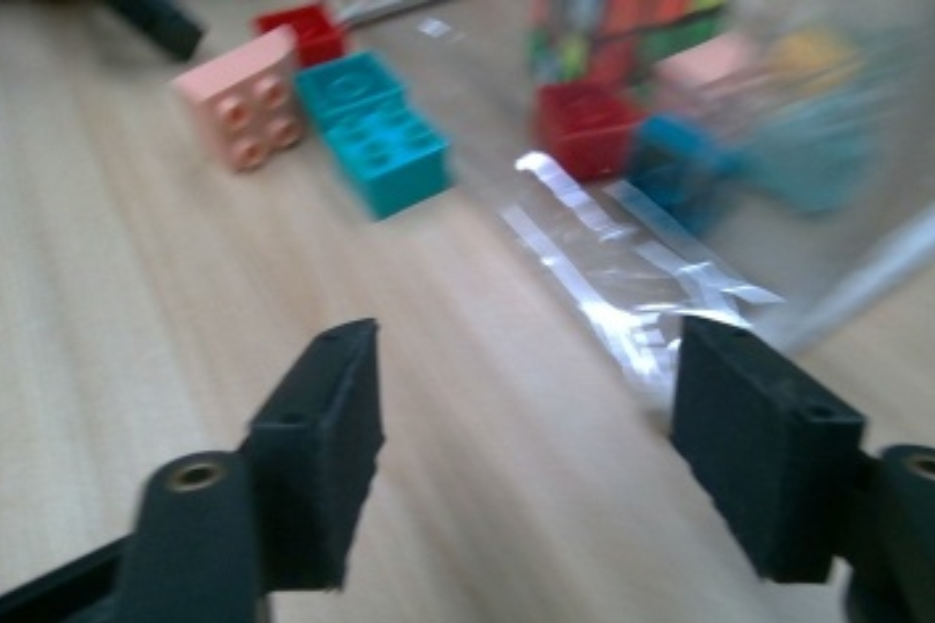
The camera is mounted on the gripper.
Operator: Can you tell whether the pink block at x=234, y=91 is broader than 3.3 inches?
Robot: no
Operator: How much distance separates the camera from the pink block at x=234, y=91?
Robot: 7.7 inches
